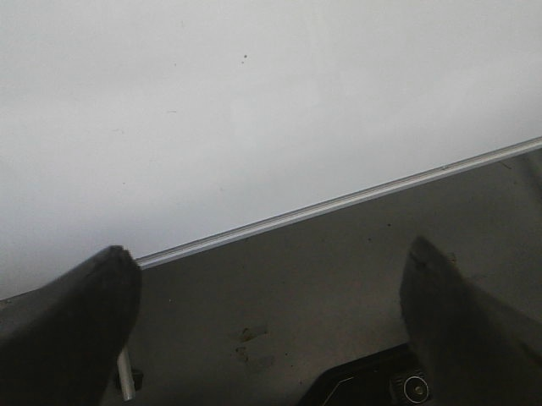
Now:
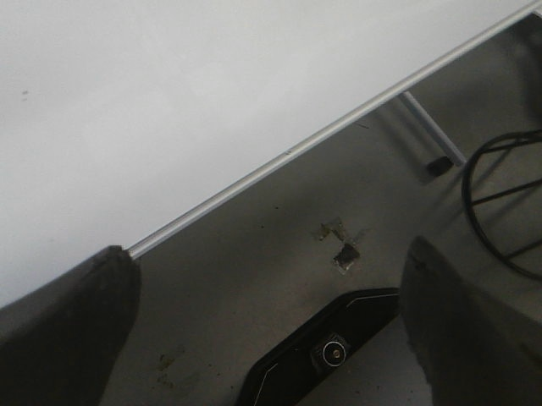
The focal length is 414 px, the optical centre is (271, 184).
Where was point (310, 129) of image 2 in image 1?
[477, 152]
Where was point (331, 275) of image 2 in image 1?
hidden
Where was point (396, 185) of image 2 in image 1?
[528, 239]
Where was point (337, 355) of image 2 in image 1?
[419, 392]
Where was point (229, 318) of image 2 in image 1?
[315, 316]
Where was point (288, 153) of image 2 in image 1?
[446, 170]
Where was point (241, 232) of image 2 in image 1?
[348, 238]
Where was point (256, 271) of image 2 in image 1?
[352, 280]
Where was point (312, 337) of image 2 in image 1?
[395, 365]
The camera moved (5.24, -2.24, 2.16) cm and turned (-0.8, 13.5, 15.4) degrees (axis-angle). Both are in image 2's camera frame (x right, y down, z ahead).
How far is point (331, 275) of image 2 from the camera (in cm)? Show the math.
Same point in image 1: hidden, so can't triangulate
Depth by eye ≈ 110.0 cm
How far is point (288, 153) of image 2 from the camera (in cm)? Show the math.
Same point in image 1: (446, 170)
Lens distortion: small
Without the rotation = (446, 170) rotated by (0.8, -13.5, -15.4) degrees = (331, 135)
Disparity in x = 331 − 288 = 43 px
Pixels from centre = 331 − 271 = 60 px
Depth = (focal length × move right − pixels from centre × move ahead) / disparity = (414 × 5.24 − 60 × 2.16) / 43 = (2169.36 − 129.6) / 43 = 2039.76 / 43 = 47.4 cm
